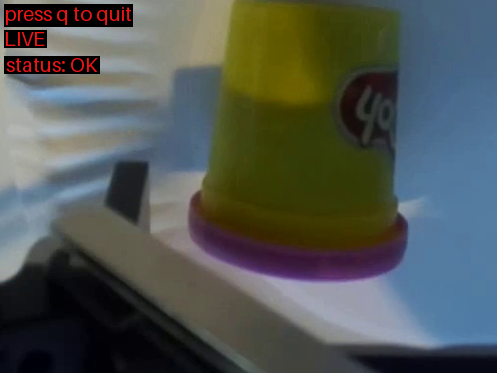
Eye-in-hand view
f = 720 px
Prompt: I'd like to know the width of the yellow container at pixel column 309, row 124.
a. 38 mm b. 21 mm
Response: a. 38 mm

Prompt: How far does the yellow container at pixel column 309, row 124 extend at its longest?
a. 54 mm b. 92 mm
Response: a. 54 mm

